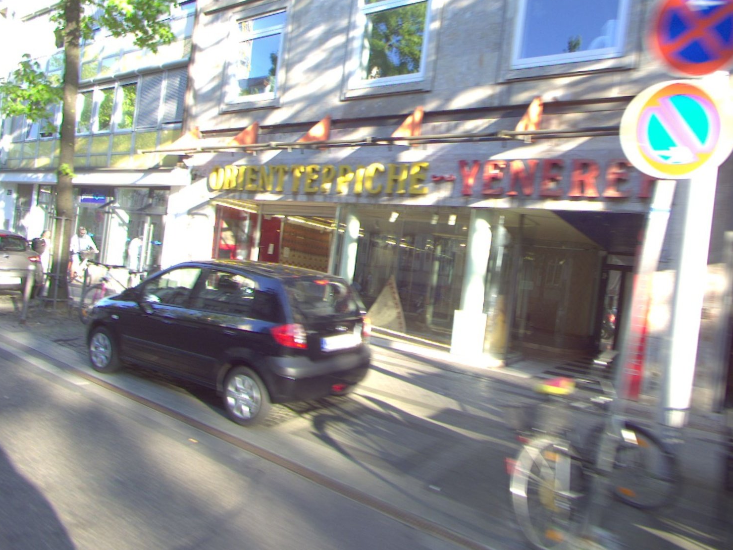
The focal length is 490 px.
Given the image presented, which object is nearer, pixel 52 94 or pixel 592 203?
pixel 592 203

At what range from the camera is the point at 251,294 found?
490 centimetres

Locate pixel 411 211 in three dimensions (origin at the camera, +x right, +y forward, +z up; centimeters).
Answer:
(93, 990, 125)

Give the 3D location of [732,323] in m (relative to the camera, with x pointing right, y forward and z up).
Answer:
(5.13, 6.51, -0.65)

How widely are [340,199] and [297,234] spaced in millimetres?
5741

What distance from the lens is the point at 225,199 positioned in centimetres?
1297

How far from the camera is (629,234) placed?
904 cm

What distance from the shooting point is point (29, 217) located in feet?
70.4

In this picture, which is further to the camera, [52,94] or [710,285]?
[52,94]

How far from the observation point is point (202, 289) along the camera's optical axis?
529cm

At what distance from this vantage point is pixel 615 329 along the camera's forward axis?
40.5 ft

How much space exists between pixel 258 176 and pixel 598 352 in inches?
383

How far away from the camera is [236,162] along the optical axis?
12598 millimetres

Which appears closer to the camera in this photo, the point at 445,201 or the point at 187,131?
the point at 445,201

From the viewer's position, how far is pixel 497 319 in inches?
407

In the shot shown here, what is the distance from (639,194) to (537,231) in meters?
3.15

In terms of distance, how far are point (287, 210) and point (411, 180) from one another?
4164 mm

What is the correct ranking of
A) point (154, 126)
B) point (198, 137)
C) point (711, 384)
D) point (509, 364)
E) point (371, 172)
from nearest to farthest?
point (711, 384) → point (509, 364) → point (371, 172) → point (198, 137) → point (154, 126)

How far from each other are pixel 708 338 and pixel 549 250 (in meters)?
7.15

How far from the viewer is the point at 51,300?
9223mm

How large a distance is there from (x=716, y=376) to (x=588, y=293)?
21.5ft

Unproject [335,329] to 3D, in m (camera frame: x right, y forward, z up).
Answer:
(-0.31, 5.03, -0.54)

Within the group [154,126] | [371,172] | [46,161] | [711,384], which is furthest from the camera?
[46,161]
